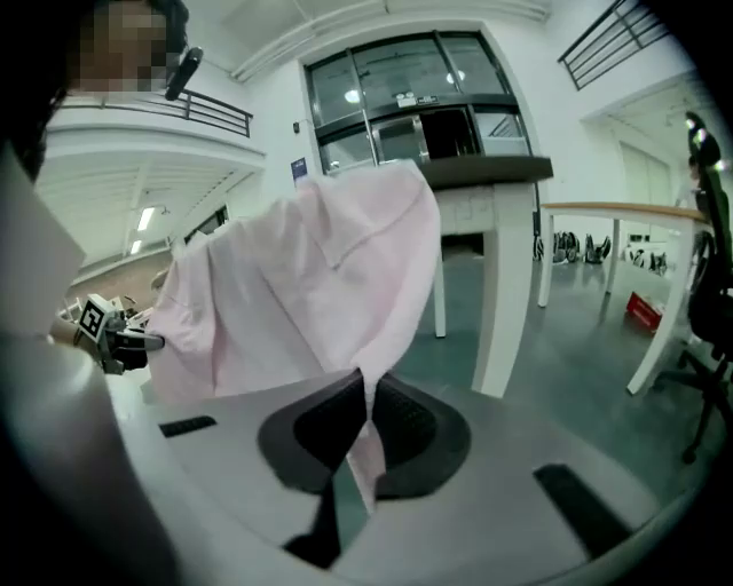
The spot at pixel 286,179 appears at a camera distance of 2.55 m.
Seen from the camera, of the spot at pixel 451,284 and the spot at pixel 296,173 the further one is the spot at pixel 296,173.
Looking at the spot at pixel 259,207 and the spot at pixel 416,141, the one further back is the spot at pixel 259,207.
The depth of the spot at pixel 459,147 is 2.35 m.
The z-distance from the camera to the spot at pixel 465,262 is 2.44 m.
